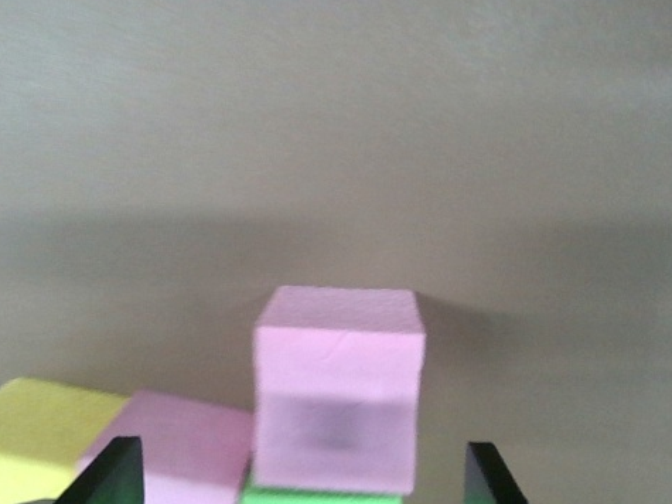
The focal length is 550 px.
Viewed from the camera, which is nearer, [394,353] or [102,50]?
[394,353]

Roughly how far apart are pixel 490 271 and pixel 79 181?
0.18 meters

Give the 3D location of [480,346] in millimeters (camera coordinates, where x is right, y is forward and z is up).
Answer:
(64, 244, -42)

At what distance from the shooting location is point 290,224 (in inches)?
9.35

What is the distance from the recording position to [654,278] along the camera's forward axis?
0.23m

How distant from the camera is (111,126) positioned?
0.23 m

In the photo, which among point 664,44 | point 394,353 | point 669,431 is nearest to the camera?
point 394,353

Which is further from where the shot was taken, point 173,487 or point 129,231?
point 129,231

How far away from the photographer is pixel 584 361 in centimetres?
24.2

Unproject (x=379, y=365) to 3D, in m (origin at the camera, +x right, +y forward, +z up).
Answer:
(0.015, 0.186, -0.039)

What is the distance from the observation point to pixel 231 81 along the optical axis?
0.23m

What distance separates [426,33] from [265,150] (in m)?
0.08

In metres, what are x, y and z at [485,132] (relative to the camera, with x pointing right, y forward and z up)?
(0.061, 0.225, 0.049)

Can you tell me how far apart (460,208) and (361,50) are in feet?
0.25

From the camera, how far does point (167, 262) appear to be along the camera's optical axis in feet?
0.80

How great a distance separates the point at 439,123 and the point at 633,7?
0.09 metres

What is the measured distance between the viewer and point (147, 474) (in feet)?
0.67

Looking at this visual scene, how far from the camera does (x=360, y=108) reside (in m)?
0.23

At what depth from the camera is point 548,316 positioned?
239mm

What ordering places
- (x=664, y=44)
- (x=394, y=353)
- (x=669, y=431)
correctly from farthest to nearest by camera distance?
(x=669, y=431), (x=664, y=44), (x=394, y=353)

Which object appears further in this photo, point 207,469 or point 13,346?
point 13,346

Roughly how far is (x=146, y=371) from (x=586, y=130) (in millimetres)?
220

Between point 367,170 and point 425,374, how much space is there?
0.10 meters
